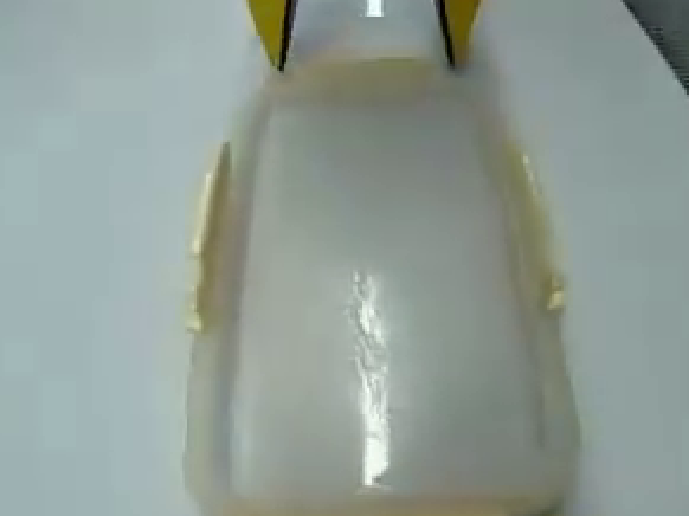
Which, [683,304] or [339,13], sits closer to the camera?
[683,304]

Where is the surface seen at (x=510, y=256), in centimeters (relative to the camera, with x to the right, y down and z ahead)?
(5.5, -0.1, 16.2)

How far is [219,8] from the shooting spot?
0.289 metres

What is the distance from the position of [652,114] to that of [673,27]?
0.435 ft

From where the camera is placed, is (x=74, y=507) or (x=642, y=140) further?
(x=642, y=140)

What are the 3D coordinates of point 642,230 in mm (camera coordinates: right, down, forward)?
(109, -12, 162)

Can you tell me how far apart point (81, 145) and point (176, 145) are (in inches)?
2.43

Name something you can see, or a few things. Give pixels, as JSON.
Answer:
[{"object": "clear plastic container", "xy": [384, 325]}]

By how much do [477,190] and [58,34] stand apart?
0.351 m

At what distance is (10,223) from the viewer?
0.680 ft

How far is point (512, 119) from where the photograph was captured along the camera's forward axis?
19.9 cm

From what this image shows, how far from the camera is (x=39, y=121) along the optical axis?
9.93 inches

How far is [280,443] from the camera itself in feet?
0.450

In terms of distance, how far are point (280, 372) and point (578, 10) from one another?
10.39 inches

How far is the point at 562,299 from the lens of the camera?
15.0cm

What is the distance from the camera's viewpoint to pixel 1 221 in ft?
0.690

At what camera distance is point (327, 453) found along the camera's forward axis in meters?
0.134

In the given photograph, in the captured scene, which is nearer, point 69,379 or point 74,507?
point 74,507
